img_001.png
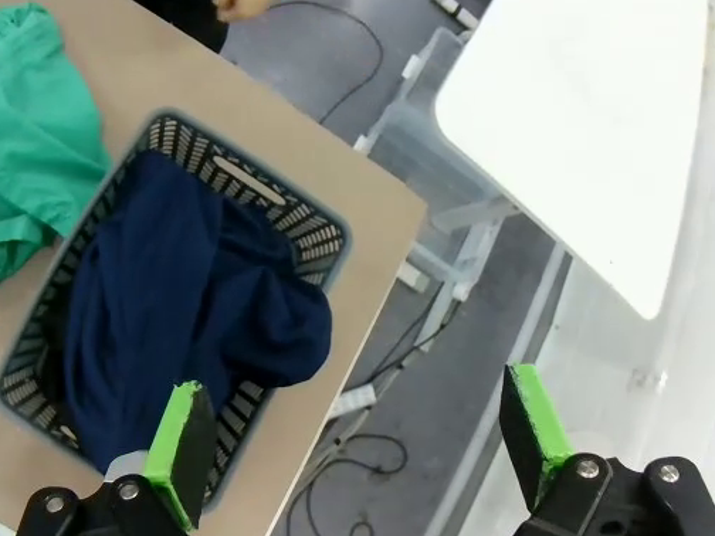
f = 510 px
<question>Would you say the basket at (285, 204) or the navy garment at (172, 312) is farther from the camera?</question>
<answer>The basket</answer>
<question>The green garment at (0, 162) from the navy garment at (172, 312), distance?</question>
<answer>218 millimetres</answer>
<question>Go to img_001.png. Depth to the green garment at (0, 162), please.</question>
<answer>367 millimetres</answer>
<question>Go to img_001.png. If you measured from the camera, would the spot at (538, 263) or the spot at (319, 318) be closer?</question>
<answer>The spot at (319, 318)</answer>
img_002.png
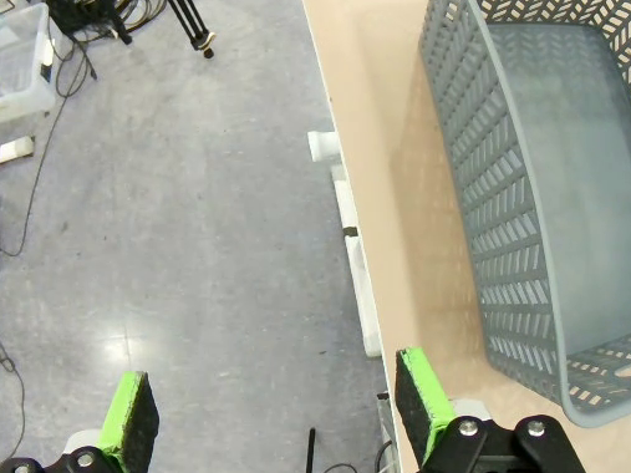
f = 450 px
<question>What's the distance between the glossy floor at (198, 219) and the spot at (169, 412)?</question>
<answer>546 millimetres</answer>
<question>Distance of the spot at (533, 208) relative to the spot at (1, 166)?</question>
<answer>1593 millimetres</answer>
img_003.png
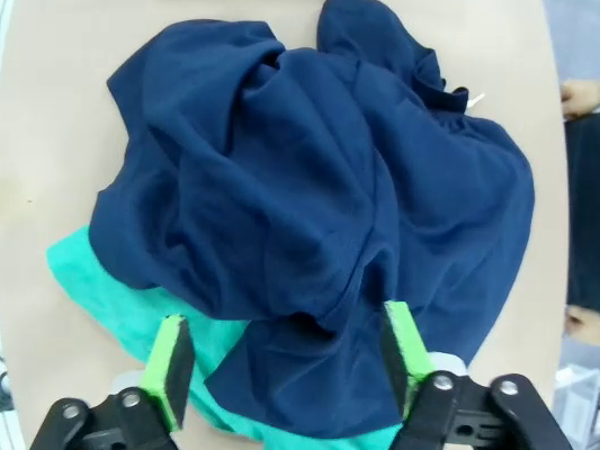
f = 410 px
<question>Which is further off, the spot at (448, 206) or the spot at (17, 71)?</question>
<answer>The spot at (17, 71)</answer>
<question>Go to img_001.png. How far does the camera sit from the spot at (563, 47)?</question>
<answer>823 millimetres</answer>
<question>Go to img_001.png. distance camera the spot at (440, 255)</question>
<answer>1708 millimetres</answer>
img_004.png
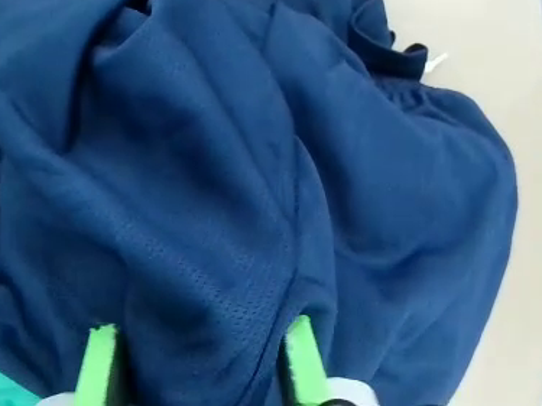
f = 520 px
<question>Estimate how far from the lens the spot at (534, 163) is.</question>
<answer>377 millimetres</answer>
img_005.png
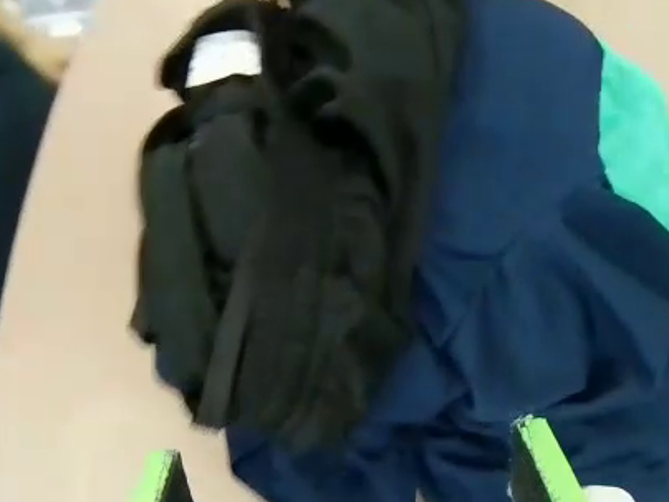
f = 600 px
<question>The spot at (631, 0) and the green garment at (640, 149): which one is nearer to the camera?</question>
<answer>The green garment at (640, 149)</answer>
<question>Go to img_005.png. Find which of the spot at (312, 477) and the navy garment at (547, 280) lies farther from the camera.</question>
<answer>The spot at (312, 477)</answer>
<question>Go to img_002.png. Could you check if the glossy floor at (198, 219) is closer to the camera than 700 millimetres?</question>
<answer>No</answer>
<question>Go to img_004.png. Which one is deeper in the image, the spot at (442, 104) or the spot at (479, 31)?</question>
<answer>The spot at (479, 31)</answer>
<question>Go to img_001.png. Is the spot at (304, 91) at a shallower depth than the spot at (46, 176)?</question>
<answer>No</answer>
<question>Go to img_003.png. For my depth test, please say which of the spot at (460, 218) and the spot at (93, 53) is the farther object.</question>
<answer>The spot at (93, 53)</answer>
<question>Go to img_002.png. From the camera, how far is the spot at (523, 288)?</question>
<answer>225 millimetres</answer>
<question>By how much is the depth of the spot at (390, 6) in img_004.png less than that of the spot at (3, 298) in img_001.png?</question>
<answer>109 millimetres</answer>
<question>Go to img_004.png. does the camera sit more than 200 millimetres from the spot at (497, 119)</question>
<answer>Yes</answer>
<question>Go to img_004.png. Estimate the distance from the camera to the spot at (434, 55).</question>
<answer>352 millimetres</answer>
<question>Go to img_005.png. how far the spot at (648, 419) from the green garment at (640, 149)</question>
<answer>159 millimetres</answer>
